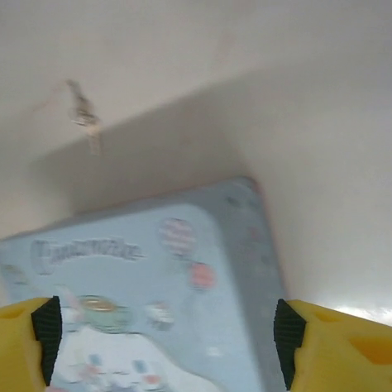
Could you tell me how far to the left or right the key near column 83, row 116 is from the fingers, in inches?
My estimate is 2.6 inches to the left.
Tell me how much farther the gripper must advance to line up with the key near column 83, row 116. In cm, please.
It's 18.4 centimetres.
